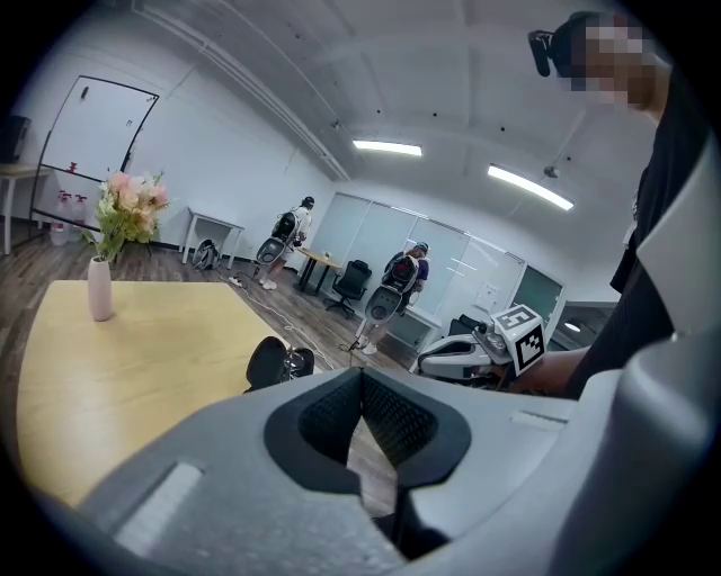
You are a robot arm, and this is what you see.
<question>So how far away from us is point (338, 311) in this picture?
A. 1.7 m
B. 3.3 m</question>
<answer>B</answer>
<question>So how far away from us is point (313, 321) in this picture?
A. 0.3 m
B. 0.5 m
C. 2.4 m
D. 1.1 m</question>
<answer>C</answer>
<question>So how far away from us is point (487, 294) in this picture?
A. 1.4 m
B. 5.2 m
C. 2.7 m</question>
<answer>C</answer>
